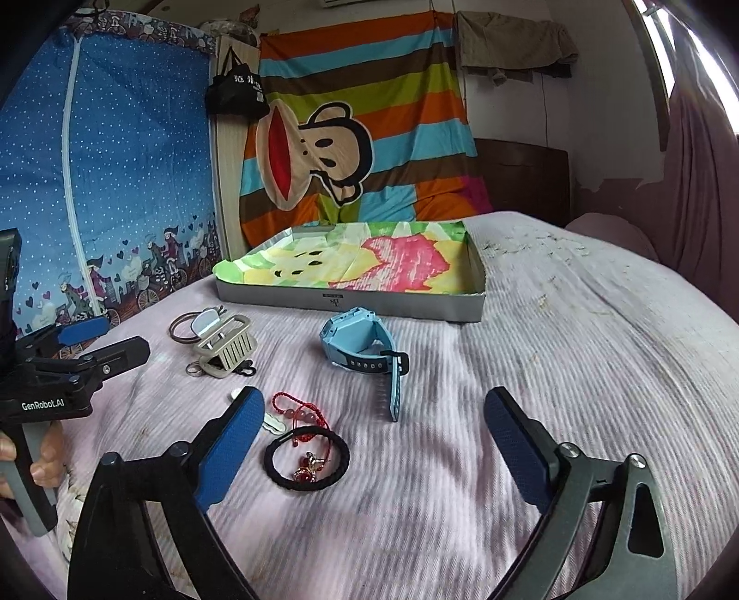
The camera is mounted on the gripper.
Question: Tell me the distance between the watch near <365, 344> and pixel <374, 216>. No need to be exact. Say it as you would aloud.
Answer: one hundred fourteen centimetres

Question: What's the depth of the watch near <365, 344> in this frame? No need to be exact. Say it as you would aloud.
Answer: twenty-seven centimetres

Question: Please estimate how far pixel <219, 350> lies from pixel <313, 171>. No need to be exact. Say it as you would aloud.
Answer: one hundred thirty-eight centimetres

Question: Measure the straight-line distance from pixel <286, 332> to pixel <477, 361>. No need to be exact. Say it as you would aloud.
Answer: nineteen centimetres

